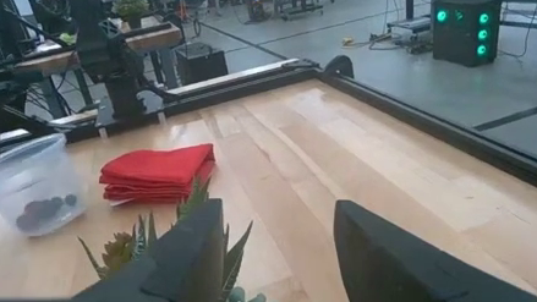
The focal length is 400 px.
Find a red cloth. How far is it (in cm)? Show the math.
Location: (151, 175)
Edge pixels: (99, 182), (210, 171)
Span in pixels = √((210 - 99)² + (182 - 171)²) = 112 px
Actual span ≈ 13.7 cm
Distance from the camera = focal length · actual span / span in pixels = 400 · 13.7 / 112 = 48.9 cm
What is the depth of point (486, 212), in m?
0.365
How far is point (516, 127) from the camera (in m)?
2.243
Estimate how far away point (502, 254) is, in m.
0.315
